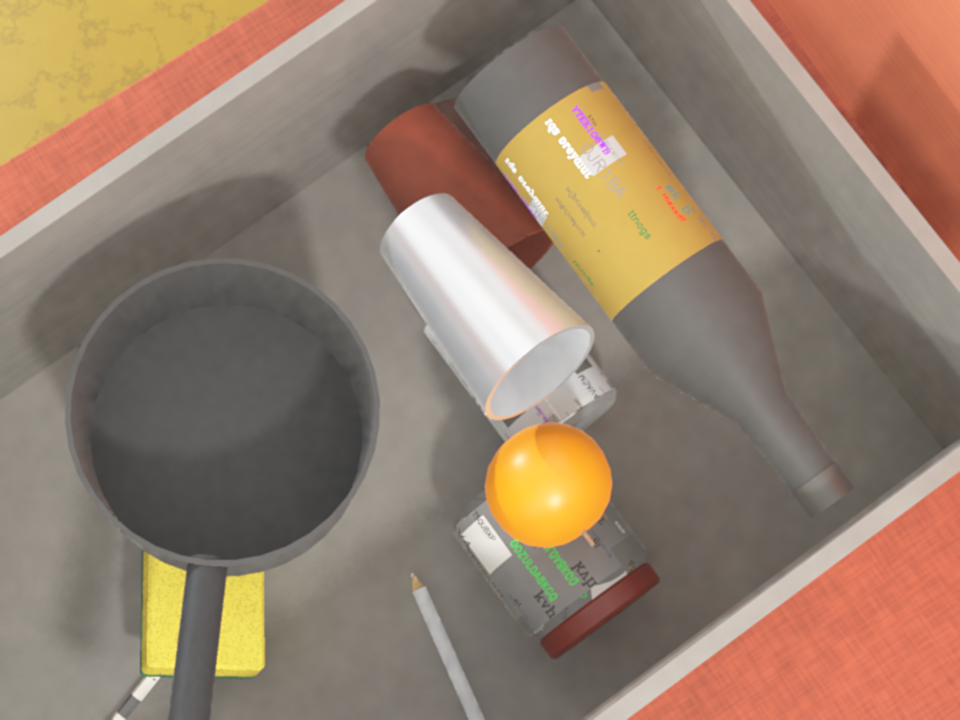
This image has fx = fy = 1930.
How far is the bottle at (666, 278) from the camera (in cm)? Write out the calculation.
Real span: about 30.1 cm
Endpoints: (500, 56), (833, 502)
Span in pixels = sqrt((833 - 500)^2 + (502 - 56)^2) = 557 px
Distance from the camera = focal length * real span / span in pixels = 1930 * 30.1 / 557 = 104.3 cm
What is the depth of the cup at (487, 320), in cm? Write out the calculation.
Real span: about 13.0 cm
Endpoints: (391, 224), (556, 389)
Span in pixels = sqrt((556 - 391)^2 + (389 - 224)^2) = 233 px
Distance from the camera = focal length * real span / span in pixels = 1930 * 13.0 / 233 = 107.7 cm
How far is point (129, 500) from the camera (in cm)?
112.1
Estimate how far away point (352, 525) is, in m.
1.216
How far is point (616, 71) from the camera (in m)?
1.272
